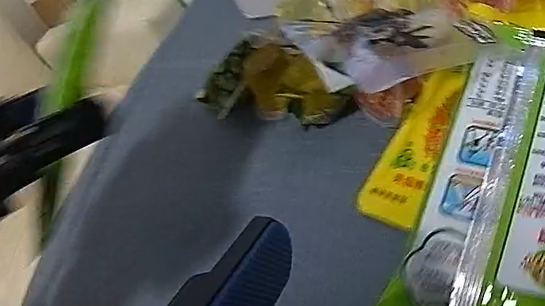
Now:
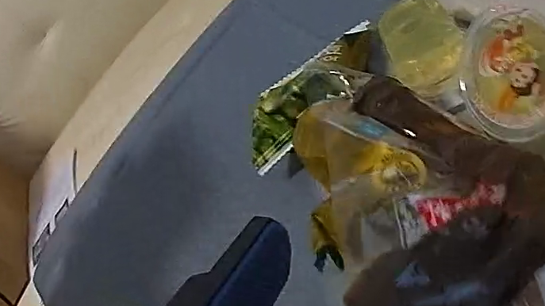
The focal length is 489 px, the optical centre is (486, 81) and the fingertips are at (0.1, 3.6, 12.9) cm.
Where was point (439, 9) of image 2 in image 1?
out of view
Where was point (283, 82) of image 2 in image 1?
[223, 58]
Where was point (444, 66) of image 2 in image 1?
[321, 15]
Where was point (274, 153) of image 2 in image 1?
[229, 99]
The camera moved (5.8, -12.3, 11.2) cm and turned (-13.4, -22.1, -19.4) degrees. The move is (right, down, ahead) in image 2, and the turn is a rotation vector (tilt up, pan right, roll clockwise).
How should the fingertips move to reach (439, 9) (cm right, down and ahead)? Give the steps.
Same point in image 1: out of view, so can't triangulate
Estimated depth ≈ 19.9 cm
Right of the camera = (x − centre x) × depth / focal length = (439 − 486) × 19.9 / 489 = -1.9 cm
Down from the camera = (y − centre y) × depth / focal length = (9 − 81) × 19.9 / 489 = -2.9 cm
From the fingertips = (right, down, depth) − fingertips = (-1.9, -2.9, 19.9) − (0.1, 3.6, 12.9) = (-2.0, -6.5, 7.0) cm
Between the fingers? no
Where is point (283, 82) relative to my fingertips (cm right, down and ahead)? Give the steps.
Same point in image 1: (223, 58)
Lens distortion: too large to triangulate
Estimated depth ≈ 19.8 cm
Right of the camera ≈ -8.8 cm
Down from the camera ≈ 0.1 cm
From the fingertips = (right, down, depth) − fingertips = (-8.8, 0.1, 19.8) − (0.1, 3.6, 12.9) = (-8.9, -3.5, 6.9) cm
Between the fingers? no
